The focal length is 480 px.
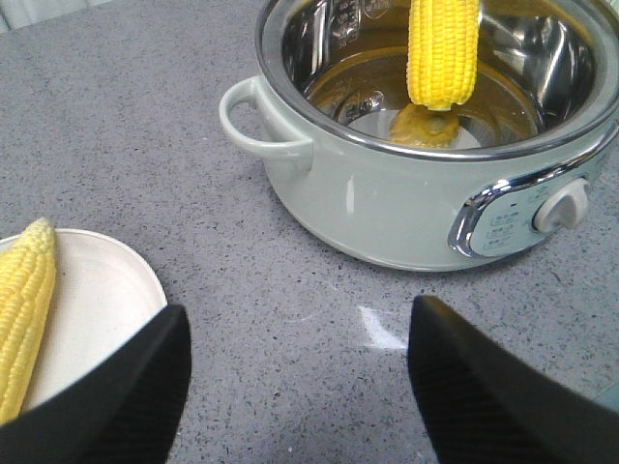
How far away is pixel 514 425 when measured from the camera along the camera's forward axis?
69 mm

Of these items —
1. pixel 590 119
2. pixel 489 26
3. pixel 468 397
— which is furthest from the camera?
pixel 489 26

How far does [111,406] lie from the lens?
73mm

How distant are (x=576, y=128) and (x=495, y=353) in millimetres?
216

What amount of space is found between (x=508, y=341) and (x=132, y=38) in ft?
1.646

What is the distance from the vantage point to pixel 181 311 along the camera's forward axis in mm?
110

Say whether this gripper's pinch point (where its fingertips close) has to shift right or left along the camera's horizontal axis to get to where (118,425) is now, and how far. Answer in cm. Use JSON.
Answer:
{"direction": "left", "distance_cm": 2.8}

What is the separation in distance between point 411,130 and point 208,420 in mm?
259

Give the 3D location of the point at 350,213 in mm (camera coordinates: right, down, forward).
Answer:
(33, 0, 302)

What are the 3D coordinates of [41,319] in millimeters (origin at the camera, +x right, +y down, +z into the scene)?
(-167, 68, 312)

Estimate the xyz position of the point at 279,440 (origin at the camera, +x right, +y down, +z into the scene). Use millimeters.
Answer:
(-12, 139, 296)

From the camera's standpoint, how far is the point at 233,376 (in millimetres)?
320

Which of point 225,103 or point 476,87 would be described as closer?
point 225,103

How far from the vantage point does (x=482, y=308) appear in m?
0.341

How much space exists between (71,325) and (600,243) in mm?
395

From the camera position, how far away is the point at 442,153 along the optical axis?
250 mm

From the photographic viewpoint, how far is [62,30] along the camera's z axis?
57.5cm

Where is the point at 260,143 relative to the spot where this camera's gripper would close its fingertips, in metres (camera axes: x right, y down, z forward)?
(-0.022, -0.071, 0.155)

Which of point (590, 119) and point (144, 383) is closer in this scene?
point (144, 383)

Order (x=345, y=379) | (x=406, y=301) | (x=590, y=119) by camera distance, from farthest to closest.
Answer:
1. (x=406, y=301)
2. (x=345, y=379)
3. (x=590, y=119)

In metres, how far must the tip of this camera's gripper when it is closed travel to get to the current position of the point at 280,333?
0.223

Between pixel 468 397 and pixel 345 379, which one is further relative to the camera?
pixel 345 379

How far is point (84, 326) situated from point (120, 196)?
0.402ft

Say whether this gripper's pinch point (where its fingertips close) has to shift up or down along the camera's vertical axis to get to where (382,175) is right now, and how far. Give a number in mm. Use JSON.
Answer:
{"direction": "up", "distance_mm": 52}

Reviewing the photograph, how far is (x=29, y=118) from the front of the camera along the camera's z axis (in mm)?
482

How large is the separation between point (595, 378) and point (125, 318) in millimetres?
314

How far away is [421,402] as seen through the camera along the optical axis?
0.370 feet
